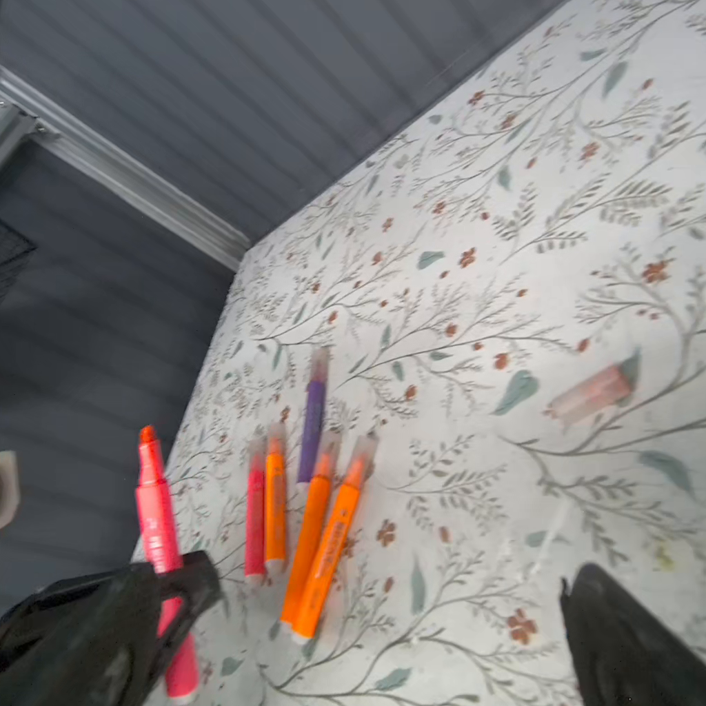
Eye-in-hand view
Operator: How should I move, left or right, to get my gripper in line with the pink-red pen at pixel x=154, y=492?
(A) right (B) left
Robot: B
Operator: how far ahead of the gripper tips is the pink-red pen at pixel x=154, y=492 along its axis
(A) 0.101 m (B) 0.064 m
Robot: A
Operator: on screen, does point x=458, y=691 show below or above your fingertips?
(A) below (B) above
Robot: A
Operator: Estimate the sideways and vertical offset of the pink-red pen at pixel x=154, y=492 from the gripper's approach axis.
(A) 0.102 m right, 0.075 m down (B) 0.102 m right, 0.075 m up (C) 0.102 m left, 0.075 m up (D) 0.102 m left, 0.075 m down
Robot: D
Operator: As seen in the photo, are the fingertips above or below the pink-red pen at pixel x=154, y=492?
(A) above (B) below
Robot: B
